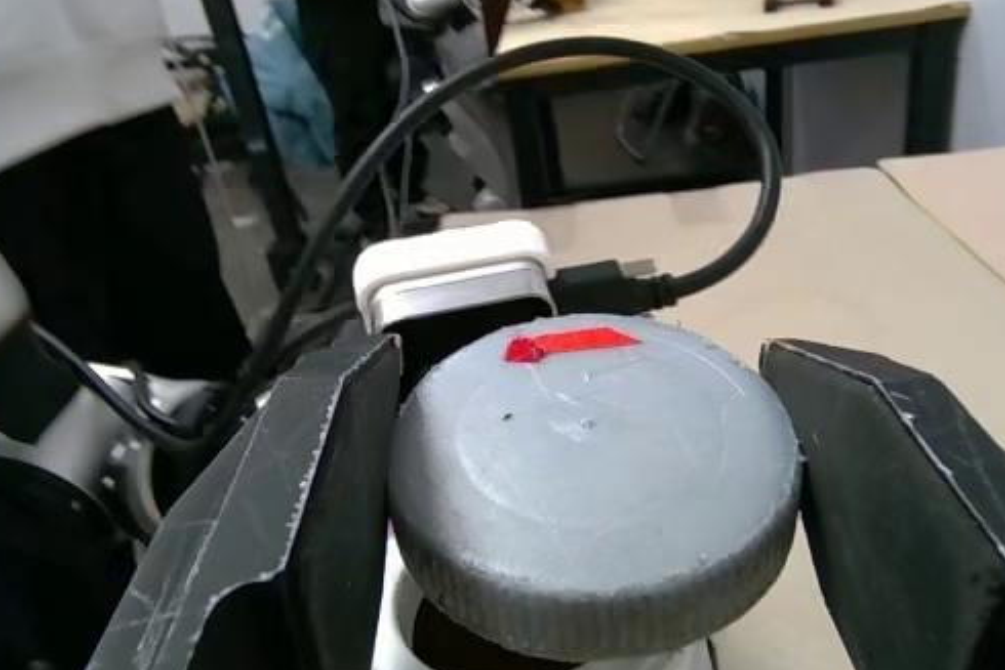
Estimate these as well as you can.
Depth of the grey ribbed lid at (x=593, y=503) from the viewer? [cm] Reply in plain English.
The z-distance from the camera to the grey ribbed lid at (x=593, y=503) is 7.9 cm.
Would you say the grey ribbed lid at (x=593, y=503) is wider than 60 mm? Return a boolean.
false
